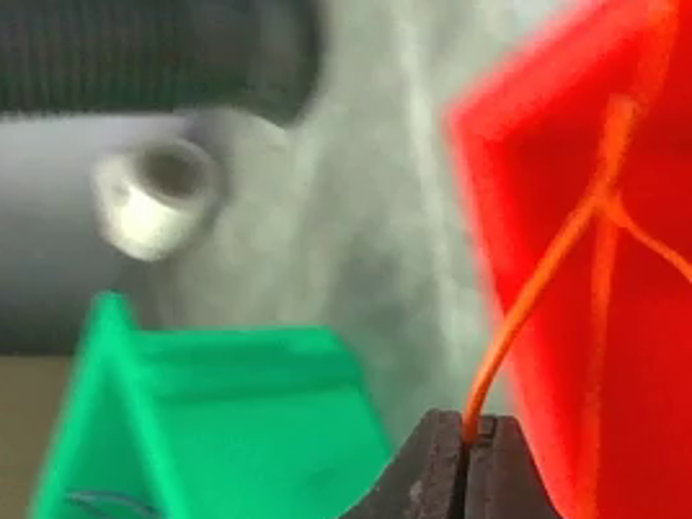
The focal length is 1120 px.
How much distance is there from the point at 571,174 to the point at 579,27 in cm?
2.9

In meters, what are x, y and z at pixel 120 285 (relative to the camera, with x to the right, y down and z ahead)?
(-0.110, 0.013, 0.581)

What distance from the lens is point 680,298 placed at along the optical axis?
0.627 ft

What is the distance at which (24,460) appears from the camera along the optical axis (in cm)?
50.6

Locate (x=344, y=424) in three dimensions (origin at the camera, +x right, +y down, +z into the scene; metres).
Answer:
(0.001, 0.053, 0.358)

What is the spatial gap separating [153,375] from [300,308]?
9.1 centimetres

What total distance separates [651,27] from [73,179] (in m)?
0.387

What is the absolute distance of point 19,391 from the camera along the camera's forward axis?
1.713 ft

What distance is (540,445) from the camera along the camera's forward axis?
176 mm

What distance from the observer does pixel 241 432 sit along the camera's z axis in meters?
0.336

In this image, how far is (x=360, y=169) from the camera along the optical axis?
0.379m

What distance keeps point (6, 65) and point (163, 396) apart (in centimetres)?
11.9

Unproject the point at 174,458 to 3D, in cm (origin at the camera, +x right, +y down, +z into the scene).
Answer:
(-4.6, 5.5, 31.7)

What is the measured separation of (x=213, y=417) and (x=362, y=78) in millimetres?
122

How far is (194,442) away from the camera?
0.325 metres

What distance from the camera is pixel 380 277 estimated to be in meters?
0.366

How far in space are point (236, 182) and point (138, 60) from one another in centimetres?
8.9

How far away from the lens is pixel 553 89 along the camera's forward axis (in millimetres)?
175
